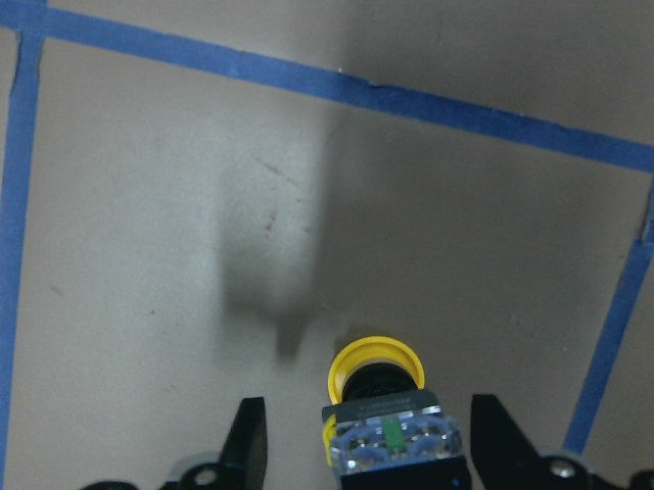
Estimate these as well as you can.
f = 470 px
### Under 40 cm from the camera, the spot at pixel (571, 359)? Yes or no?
Yes

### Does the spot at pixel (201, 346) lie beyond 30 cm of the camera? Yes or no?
No

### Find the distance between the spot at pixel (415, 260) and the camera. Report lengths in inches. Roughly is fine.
7 in

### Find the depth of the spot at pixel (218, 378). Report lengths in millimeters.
198 mm

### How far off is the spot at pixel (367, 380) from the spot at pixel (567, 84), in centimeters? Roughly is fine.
13 cm

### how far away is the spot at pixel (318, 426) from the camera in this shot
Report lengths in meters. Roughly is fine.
0.20 m

